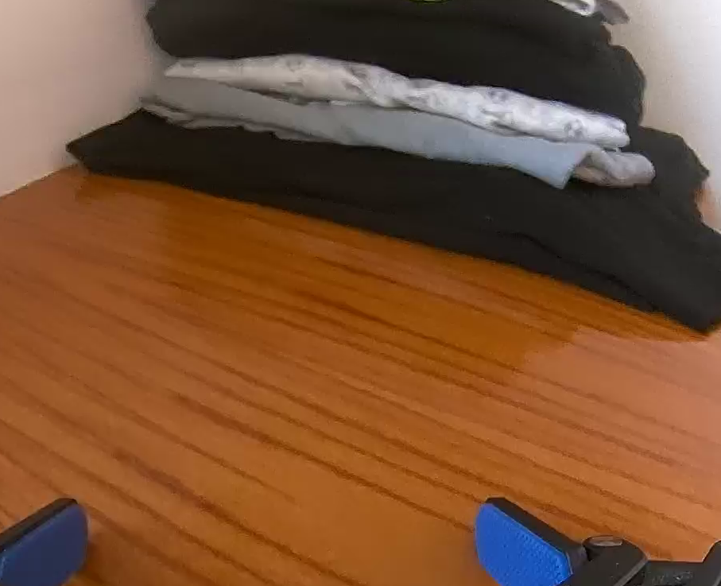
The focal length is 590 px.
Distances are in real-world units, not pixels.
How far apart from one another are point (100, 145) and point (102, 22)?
0.251 feet

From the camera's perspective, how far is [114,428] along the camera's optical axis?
0.160 meters

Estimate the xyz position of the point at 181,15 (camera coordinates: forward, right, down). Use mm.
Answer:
(328, -104, -174)

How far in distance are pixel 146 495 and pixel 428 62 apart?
0.260 m

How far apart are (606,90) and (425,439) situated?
21.5 centimetres

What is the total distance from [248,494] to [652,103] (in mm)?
479

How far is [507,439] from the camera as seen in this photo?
0.170 metres

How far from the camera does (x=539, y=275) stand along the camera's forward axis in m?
0.255

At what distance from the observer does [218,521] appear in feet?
0.451

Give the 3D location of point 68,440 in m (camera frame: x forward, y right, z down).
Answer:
(0.154, -0.084, 0.041)

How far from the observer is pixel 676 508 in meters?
0.152

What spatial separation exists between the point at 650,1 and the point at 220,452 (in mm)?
491

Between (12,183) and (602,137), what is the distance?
30.8cm

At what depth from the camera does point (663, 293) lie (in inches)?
9.42

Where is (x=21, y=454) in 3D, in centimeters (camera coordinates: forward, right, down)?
(14.7, -9.7, 4.5)

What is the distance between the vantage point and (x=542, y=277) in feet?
0.830

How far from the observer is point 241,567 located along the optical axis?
127 mm

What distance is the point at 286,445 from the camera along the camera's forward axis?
16.1cm
